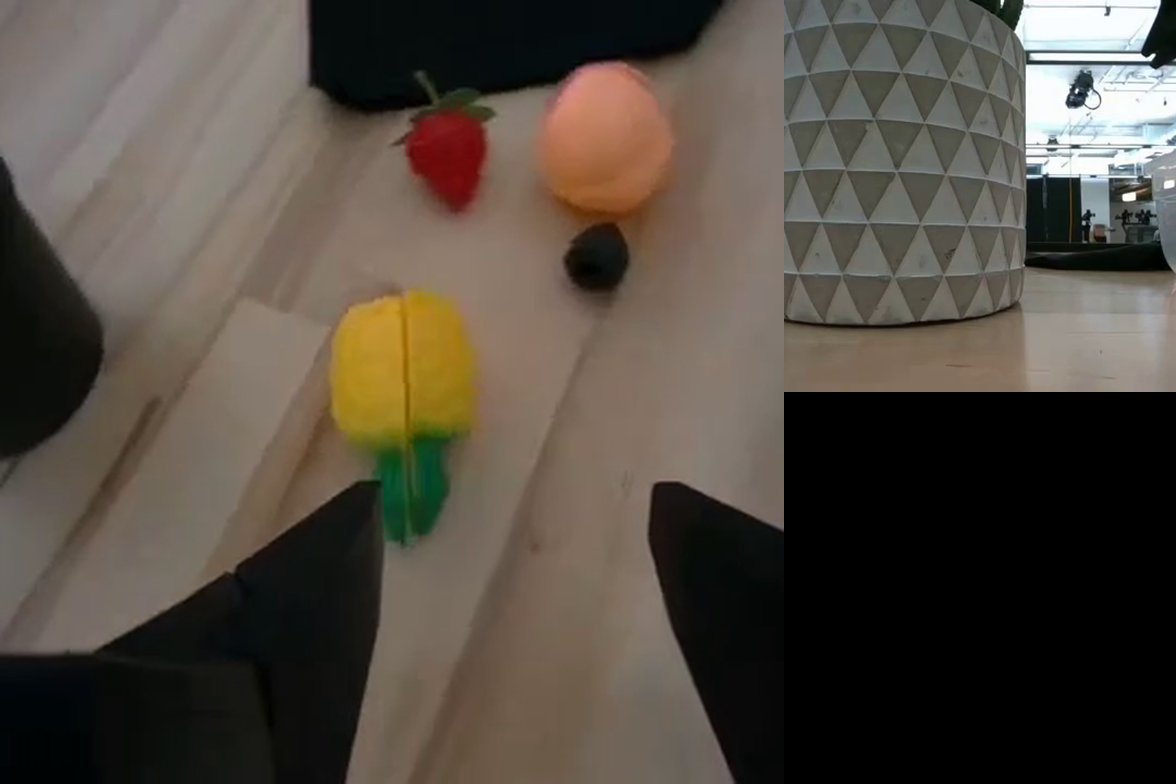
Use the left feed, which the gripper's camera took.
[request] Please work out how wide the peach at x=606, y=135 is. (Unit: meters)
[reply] 0.047 m.
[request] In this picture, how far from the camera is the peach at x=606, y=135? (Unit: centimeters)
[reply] 24.3 cm.
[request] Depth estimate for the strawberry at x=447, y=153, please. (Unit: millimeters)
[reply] 271 mm.
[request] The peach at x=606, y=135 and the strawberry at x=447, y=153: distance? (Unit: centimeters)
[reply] 6.2 cm.
